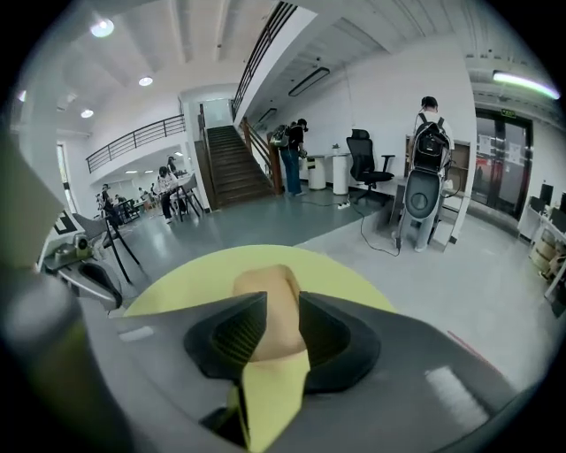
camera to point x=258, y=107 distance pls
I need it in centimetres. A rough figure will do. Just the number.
333
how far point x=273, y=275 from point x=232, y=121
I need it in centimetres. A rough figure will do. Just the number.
722
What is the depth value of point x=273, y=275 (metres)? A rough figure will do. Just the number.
0.26
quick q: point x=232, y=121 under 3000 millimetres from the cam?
No.
